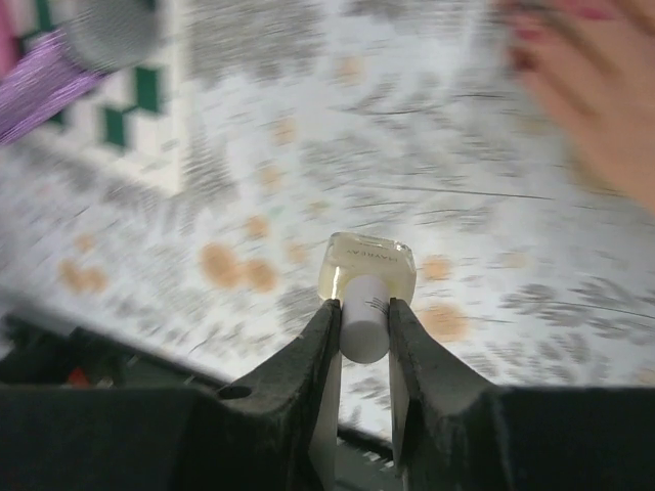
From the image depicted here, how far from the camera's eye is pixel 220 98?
31.7 cm

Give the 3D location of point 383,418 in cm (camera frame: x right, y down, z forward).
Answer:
(4.4, 13.4, 33.8)

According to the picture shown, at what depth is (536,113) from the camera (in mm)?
220

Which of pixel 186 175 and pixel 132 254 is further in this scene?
pixel 132 254

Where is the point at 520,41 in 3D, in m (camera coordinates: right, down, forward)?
(0.089, -0.094, 0.197)

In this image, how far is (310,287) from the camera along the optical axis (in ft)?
1.088

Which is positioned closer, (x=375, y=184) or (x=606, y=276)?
(x=606, y=276)

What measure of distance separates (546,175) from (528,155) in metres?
0.014

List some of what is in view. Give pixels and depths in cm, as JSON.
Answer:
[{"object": "small bottle", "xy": [367, 268], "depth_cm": 15.5}]

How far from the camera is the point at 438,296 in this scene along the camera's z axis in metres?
0.281

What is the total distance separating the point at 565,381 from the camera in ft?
0.838

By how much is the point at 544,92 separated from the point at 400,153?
0.295 ft

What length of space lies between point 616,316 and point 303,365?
21.9cm

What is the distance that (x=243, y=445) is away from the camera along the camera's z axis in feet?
0.133

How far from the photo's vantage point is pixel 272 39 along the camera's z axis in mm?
283

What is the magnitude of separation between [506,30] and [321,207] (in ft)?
0.501

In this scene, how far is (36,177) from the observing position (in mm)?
461

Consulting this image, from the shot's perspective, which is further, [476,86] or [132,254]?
[132,254]
